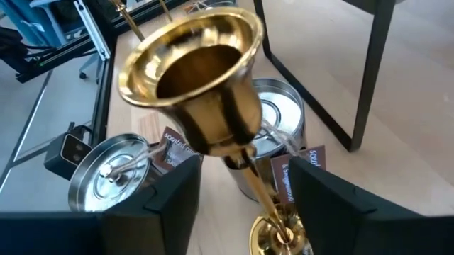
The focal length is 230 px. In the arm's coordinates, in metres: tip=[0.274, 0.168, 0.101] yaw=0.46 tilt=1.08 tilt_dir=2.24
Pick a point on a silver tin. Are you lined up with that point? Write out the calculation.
Silver tin: at (282, 106)
Where the gripper would land if it went straight down: (284, 225)
Error right in the picture ≈ 0.020 m
Error up in the picture ≈ 0.064 m
Picture right, in the arm's axes = (cos(yaw), sin(yaw)) = (cos(0.46), sin(0.46)) = (0.896, 0.444)
Picture up, in the arm's axes = (-sin(yaw), cos(yaw)) = (-0.444, 0.896)
Move = error right × picture right + error up × picture up = 0.020 × (0.896, 0.444) + 0.064 × (-0.444, 0.896) = (-0.010, 0.066) m
Target = tip + move = (0.274, 0.168) + (-0.010, 0.066) = (0.264, 0.234) m
Distance to move = √((-0.010)² + 0.066²) = 0.067 m
Lined up (within 0.02 m)? 0.067 ≥ 0.02, so no
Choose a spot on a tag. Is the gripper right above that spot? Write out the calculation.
Tag: at (314, 155)
Where the gripper would land if it went straight down: (284, 225)
Error right in the picture ≈ 0.033 m
Error up in the picture ≈ 0.025 m
Picture right, in the arm's axes = (cos(yaw), sin(yaw)) = (cos(0.46), sin(0.46)) = (0.896, 0.444)
Picture up, in the arm's axes = (-sin(yaw), cos(yaw)) = (-0.444, 0.896)
Move = error right × picture right + error up × picture up = 0.033 × (0.896, 0.444) + 0.025 × (-0.444, 0.896) = (0.018, 0.037) m
Target = tip + move = (0.274, 0.168) + (0.018, 0.037) = (0.292, 0.205) m
Distance to move = √(0.018² + 0.037²) = 0.041 m
Lined up (within 0.02 m)? 0.041 ≥ 0.02, so no
